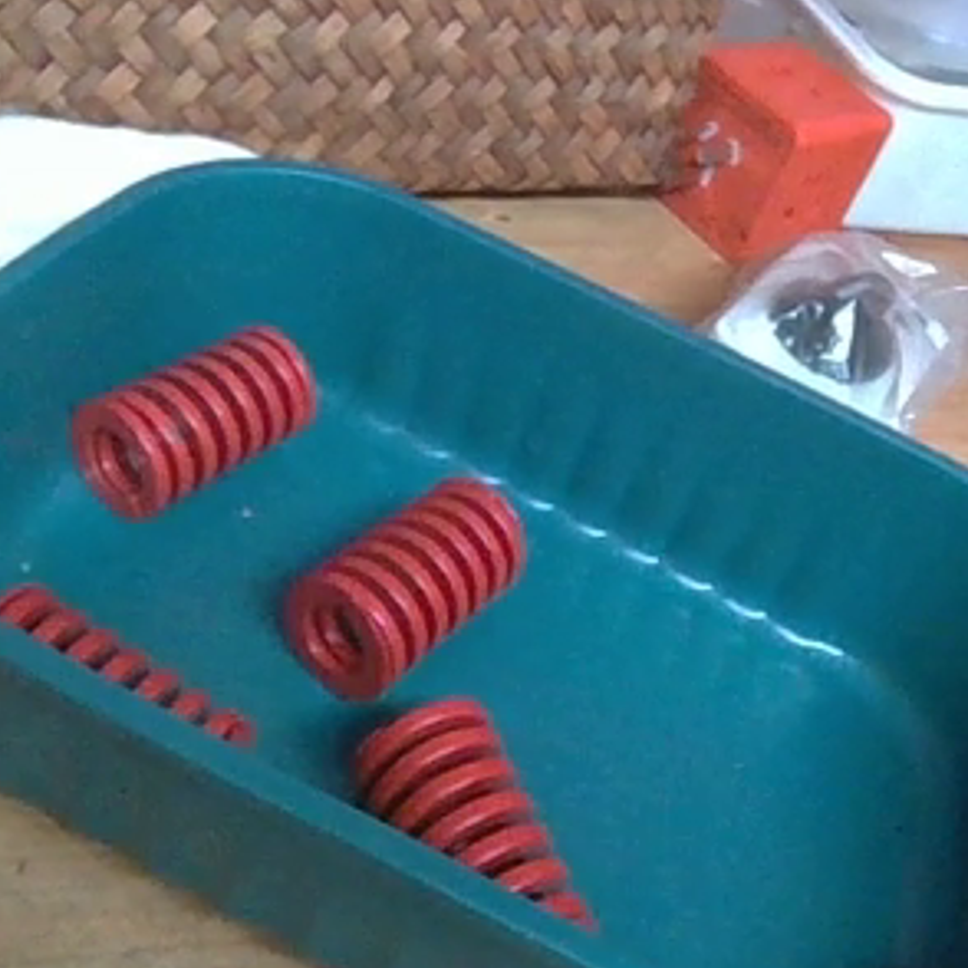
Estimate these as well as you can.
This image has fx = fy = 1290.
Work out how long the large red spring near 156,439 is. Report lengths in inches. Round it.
2
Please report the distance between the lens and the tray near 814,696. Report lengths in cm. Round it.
32
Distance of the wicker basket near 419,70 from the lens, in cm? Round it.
39
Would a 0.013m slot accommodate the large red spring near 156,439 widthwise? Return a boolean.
false
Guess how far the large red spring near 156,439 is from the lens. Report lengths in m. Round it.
0.28
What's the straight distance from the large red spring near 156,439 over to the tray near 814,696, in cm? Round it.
17
